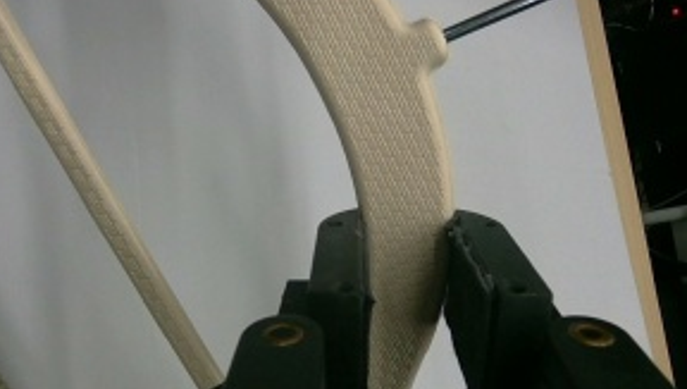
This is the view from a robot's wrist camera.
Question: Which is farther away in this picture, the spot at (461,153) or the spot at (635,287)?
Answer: The spot at (635,287)

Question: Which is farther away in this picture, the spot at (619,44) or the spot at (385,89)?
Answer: The spot at (619,44)

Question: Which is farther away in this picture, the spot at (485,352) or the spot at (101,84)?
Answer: The spot at (101,84)

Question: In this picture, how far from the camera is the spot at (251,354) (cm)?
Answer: Roughly 6.3 cm

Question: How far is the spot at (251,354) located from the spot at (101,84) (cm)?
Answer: Roughly 14.9 cm

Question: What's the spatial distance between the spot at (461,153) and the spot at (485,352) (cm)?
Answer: Roughly 23.6 cm

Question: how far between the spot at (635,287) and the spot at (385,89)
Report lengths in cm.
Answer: Roughly 44.9 cm

